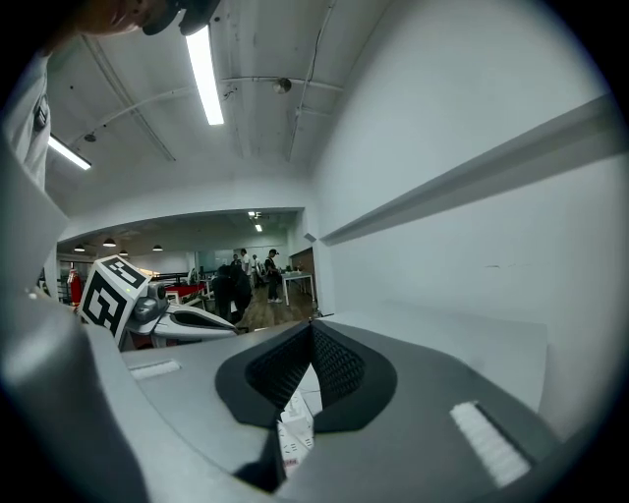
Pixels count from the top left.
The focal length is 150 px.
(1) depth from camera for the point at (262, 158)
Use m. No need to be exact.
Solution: 2.65 meters
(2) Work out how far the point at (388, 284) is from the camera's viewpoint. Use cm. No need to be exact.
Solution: 124 centimeters
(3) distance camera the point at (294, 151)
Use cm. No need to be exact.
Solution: 252 centimeters
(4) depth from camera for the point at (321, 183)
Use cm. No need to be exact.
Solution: 228 centimeters
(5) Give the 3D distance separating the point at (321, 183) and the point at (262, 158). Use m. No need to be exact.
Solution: 1.46 meters
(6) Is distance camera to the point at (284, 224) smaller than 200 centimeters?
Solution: No
